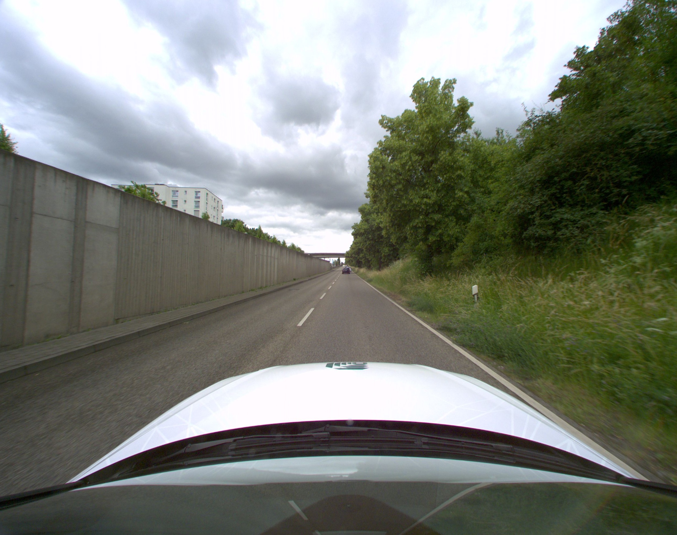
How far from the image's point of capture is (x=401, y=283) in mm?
13911

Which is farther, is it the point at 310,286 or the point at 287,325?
the point at 310,286

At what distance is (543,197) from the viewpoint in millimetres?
6472

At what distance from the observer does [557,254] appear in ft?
21.5

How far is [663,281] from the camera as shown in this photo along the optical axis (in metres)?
3.87

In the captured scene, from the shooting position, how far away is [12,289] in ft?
14.3

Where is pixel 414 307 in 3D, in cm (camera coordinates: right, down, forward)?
(260, 150, 919)

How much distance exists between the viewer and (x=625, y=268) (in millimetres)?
4292

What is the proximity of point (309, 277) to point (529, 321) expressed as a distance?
32.3 m

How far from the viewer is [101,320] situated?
596 cm

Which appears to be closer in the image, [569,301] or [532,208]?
[569,301]

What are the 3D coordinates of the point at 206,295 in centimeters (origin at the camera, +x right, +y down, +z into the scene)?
(-567, 121, 1049)

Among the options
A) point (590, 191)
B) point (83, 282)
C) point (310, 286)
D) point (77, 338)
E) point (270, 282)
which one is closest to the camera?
point (77, 338)

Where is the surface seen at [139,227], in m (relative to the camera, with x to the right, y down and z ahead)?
(-5.66, -1.05, 7.03)

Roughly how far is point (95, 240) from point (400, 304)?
9.55m

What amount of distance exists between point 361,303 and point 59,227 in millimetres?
8895

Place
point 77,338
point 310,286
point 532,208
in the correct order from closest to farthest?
point 77,338 → point 532,208 → point 310,286

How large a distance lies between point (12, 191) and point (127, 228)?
7.69 ft

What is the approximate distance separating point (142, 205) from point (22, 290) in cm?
339

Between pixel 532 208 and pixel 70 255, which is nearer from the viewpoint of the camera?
pixel 70 255

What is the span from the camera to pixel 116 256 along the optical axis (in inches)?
250

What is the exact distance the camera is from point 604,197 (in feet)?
21.7

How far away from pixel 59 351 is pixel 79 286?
65.4 inches
